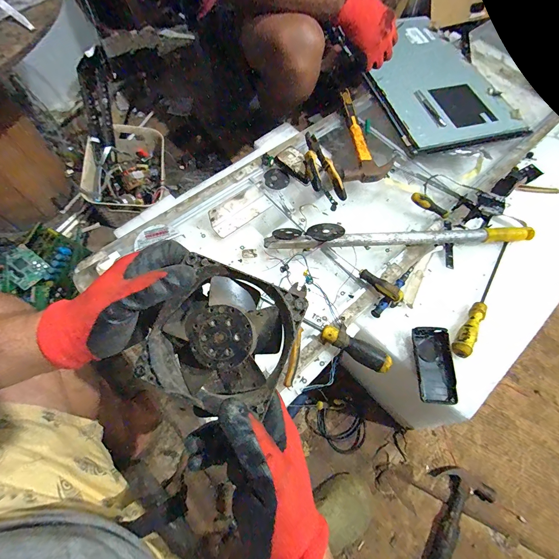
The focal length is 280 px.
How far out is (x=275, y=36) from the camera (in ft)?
1.882

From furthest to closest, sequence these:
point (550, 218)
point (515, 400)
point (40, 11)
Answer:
point (515, 400) → point (550, 218) → point (40, 11)

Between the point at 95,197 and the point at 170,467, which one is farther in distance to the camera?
the point at 95,197

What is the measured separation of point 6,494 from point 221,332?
29.3 cm

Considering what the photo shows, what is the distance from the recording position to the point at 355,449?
665mm

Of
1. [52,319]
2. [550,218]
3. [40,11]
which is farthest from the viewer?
[550,218]

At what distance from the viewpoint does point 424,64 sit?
2.607 feet

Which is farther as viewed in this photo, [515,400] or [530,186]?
[515,400]

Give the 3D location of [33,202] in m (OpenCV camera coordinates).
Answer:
(-0.715, -0.223, 0.817)

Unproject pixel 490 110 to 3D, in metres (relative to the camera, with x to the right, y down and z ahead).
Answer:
(0.539, -0.432, 0.718)

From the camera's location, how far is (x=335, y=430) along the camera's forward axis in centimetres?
68.1

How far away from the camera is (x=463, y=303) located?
522mm

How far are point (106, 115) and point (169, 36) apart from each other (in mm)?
747

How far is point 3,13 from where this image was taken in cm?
47.3

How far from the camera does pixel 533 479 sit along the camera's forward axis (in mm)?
653

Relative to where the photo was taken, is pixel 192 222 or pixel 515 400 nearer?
pixel 192 222

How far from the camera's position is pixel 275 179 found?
0.613 meters

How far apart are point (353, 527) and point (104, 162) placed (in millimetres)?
1072

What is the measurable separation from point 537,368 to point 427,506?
0.495 meters

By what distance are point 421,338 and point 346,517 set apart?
0.398 meters

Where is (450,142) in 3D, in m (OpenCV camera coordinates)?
(0.410, -0.328, 0.674)

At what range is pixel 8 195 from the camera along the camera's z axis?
77.1 cm

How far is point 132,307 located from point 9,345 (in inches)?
4.24
